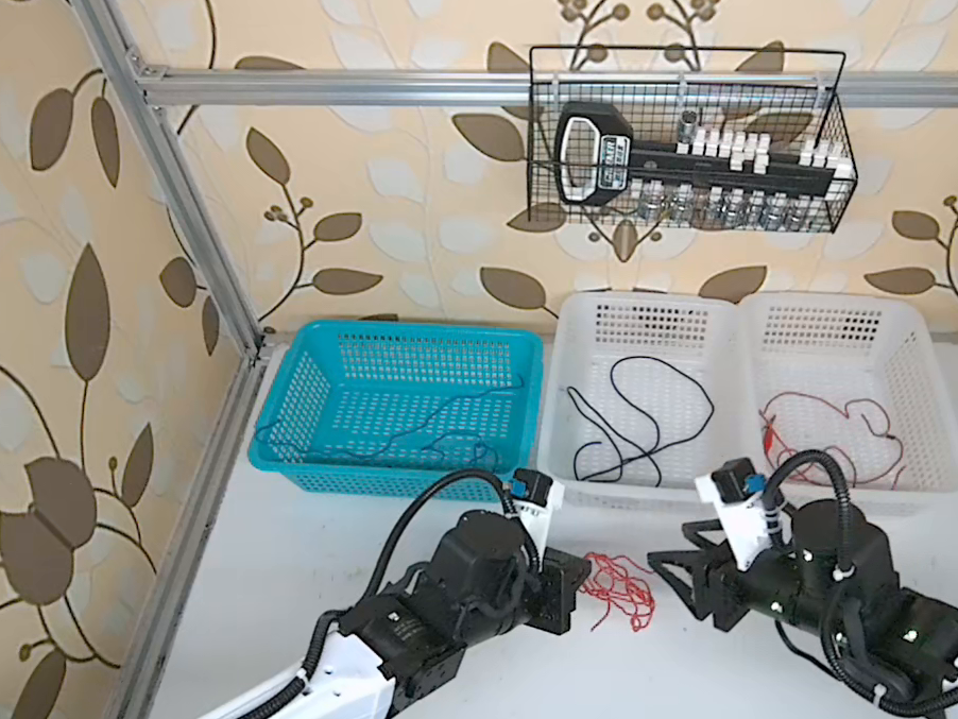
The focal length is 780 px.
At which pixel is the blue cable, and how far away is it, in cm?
(440, 435), 109.8 cm
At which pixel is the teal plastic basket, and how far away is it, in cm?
(396, 410), 113.7 cm
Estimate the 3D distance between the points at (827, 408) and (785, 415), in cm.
6.0
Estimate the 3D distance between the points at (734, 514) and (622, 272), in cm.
57.9
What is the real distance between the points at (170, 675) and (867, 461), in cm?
91.2
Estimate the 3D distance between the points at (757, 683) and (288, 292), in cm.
87.5
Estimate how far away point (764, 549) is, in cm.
69.2
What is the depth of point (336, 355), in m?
1.129
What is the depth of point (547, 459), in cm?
95.5
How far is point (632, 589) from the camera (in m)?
0.853
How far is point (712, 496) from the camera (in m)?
0.681
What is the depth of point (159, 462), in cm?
100.9
